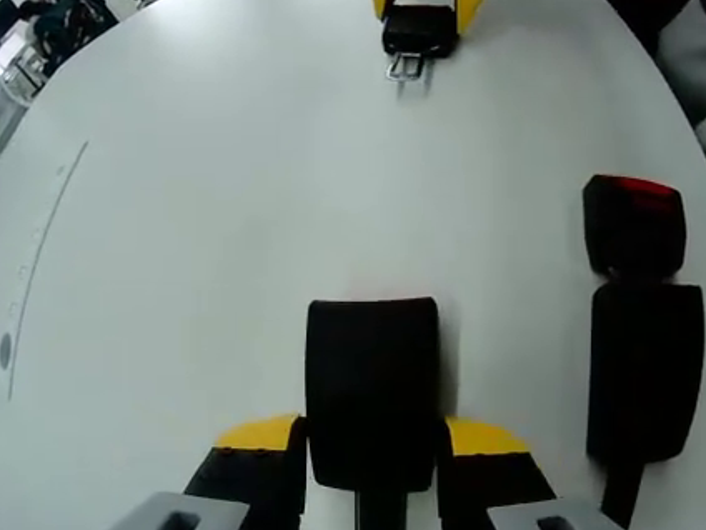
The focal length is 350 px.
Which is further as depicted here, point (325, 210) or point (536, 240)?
point (325, 210)

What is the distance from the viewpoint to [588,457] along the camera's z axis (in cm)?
11.5

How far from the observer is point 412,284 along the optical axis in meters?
0.165

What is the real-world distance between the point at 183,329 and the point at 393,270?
0.124 meters

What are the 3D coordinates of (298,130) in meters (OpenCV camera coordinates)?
(-0.036, -0.088, 0.220)

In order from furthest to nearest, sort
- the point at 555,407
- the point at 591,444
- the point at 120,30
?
the point at 120,30 > the point at 555,407 > the point at 591,444

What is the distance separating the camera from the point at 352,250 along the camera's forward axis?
7.04 inches

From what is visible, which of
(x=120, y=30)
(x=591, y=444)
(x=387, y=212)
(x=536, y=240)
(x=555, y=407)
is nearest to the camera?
(x=591, y=444)

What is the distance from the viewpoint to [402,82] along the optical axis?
21.6 cm

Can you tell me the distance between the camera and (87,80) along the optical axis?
0.413 m

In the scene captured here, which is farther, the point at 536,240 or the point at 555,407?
the point at 536,240

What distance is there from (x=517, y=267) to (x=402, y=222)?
6.2 cm

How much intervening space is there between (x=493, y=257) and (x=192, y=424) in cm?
18.0

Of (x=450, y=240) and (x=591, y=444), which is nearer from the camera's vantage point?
(x=591, y=444)

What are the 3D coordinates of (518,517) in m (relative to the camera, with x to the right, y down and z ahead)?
(0.031, 0.050, 0.051)

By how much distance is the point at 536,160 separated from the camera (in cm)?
17.2

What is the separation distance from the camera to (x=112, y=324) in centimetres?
20.2

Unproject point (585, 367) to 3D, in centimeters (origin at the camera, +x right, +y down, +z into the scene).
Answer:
(10.4, 4.8, 13.0)

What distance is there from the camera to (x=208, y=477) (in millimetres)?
68

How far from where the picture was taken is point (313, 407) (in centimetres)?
10.4

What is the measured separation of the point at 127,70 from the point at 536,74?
49.1 centimetres

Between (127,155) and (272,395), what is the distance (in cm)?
25.9
